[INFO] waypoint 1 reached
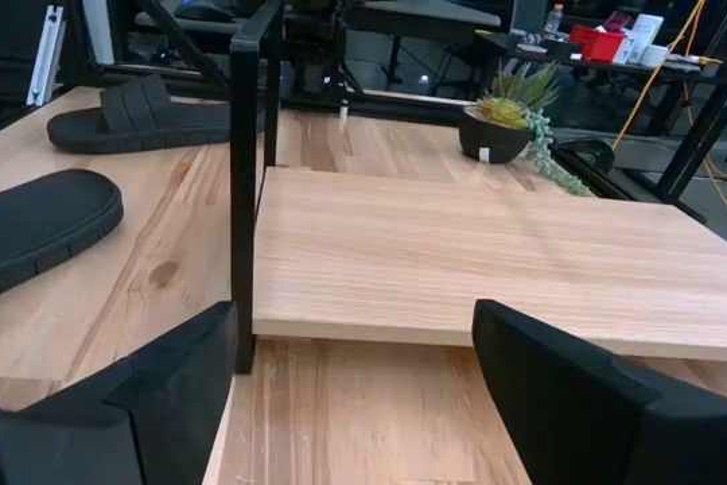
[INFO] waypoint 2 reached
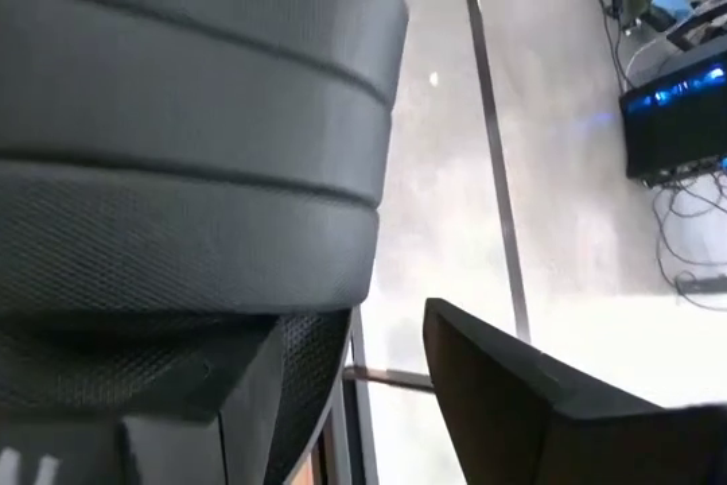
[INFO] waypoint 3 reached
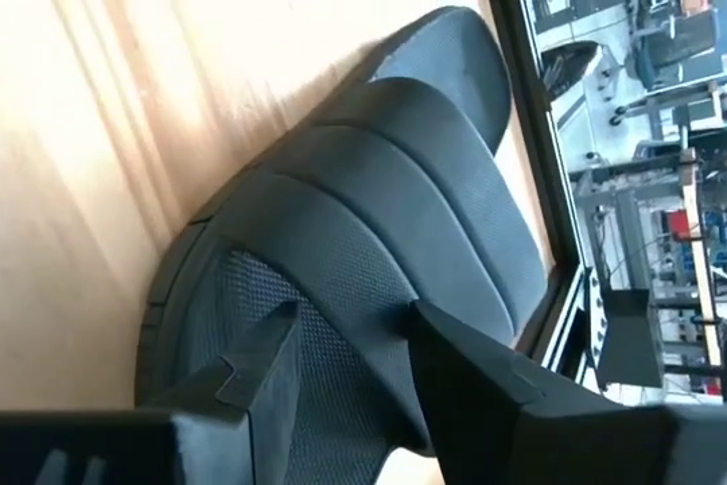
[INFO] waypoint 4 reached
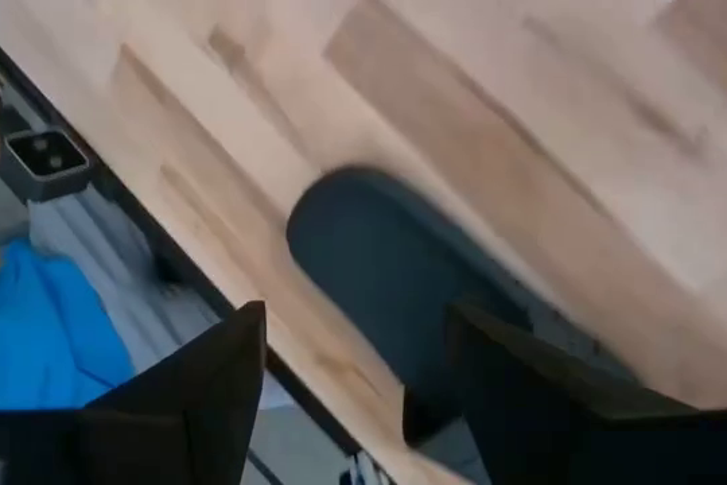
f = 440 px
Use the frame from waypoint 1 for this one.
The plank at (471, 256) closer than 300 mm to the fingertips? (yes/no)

Yes.

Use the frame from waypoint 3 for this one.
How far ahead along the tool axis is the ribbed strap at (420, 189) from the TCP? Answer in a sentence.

Ignoring sideways offset, the ribbed strap at (420, 189) is ahead of the fingertips along the tool axis by 24 mm.

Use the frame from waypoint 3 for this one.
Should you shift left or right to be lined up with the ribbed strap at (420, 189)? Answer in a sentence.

The side of the gripper that the ribbed strap at (420, 189) is on is the right.

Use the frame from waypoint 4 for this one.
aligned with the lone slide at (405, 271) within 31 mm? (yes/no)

No.

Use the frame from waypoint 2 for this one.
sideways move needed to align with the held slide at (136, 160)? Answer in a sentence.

The lateral offset of the held slide at (136, 160) from the gripper fingertips is 49 mm to the left.

